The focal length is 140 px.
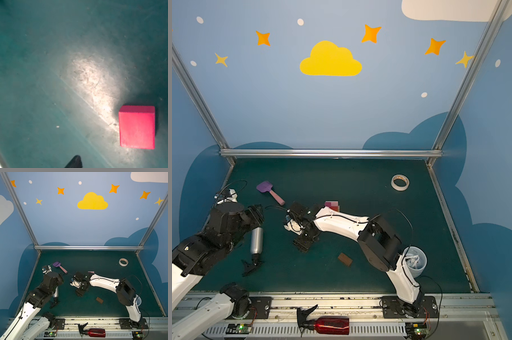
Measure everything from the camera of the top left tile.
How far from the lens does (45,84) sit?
15.8 centimetres

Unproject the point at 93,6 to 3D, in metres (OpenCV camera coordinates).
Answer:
(0.009, -0.061, 0.119)

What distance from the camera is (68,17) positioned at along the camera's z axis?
132 millimetres

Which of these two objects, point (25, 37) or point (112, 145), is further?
point (25, 37)

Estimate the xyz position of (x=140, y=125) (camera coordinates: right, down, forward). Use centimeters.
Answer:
(4.6, 3.2, 10.5)

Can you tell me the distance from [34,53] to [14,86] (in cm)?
4.5

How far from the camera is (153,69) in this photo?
0.10 m

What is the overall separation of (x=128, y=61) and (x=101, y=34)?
1.25 inches

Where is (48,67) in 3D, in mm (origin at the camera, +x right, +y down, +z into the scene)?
(-31, -15, 152)

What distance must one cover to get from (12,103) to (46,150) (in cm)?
6.1

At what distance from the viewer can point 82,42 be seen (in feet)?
0.43

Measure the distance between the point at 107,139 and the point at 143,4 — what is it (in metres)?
0.12

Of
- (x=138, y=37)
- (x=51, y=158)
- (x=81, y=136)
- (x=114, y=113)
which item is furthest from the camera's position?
(x=51, y=158)

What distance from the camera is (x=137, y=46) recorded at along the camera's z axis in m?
0.11

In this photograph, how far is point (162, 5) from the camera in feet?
0.30

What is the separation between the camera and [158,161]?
0.387 feet

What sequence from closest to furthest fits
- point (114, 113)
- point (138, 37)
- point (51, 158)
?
point (138, 37), point (114, 113), point (51, 158)

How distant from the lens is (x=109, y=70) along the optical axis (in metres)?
0.12

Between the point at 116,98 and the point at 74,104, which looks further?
the point at 74,104

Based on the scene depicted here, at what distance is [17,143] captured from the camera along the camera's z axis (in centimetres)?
19.3

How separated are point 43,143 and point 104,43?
0.13 meters

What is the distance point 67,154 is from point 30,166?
0.06 metres

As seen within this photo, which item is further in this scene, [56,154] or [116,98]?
[56,154]
